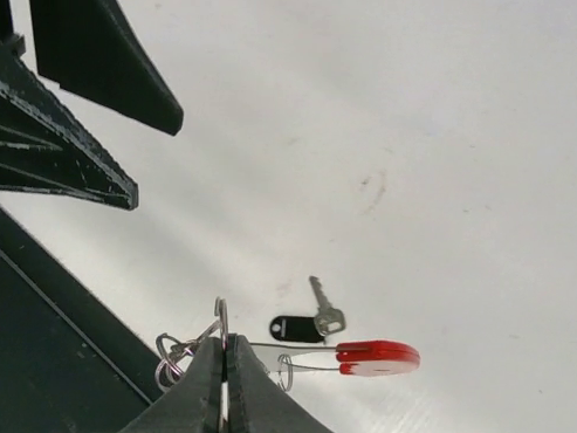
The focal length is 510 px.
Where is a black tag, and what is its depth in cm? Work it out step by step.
Position in the image: (292, 329)
Edge pixels: (269, 330), (316, 330)
Apparent span = 316 − 269 = 47 px
Physical span ≈ 3.9 cm
Distance = focal length × physical span ÷ apparent span = 510 × 3.9 ÷ 47 = 42.3 cm
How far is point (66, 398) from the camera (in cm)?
45.5
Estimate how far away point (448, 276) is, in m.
0.409
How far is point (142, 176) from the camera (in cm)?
49.4
